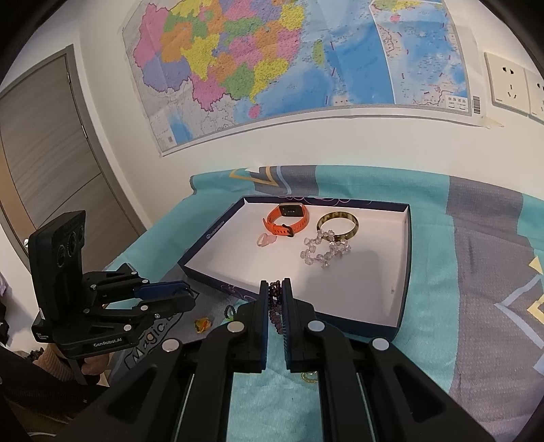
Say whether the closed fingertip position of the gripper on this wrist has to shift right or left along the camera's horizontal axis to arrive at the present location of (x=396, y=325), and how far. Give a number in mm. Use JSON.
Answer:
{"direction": "right", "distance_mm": 101}

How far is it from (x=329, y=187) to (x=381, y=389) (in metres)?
0.372

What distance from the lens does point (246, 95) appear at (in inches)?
14.31

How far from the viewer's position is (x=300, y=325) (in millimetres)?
80

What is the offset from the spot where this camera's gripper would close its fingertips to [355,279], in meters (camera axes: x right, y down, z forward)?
(0.092, 0.014, 0.090)

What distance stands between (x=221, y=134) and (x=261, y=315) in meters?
0.499

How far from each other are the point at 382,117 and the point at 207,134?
43.1 cm

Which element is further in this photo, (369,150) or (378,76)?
(369,150)

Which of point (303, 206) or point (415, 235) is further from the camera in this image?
point (303, 206)

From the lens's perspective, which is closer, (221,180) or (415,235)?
(415,235)

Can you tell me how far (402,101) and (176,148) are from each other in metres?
0.658

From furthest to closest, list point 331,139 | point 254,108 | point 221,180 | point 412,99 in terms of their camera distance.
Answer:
1. point 221,180
2. point 254,108
3. point 331,139
4. point 412,99

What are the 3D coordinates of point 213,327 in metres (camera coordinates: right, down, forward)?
(-0.071, 0.110, 0.223)

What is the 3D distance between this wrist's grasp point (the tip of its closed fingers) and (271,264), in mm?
150

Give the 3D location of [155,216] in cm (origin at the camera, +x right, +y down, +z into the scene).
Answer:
(-76.5, -12.2, 119.4)

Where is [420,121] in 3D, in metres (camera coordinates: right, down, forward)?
(0.230, -0.177, 0.228)

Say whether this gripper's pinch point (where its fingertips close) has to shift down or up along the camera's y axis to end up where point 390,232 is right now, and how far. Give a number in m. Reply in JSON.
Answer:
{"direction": "up", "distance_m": 0.041}

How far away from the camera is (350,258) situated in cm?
24.5

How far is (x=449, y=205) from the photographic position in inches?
10.00

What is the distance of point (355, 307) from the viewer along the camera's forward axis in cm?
19.4

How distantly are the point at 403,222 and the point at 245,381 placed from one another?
0.927 feet

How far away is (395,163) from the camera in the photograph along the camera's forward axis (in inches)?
11.77

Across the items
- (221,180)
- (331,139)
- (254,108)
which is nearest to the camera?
(331,139)

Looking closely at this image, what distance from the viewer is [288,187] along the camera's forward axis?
0.445 m

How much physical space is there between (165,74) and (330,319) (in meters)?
0.697

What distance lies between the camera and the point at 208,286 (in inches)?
10.95

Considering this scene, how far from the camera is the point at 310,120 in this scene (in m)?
0.337
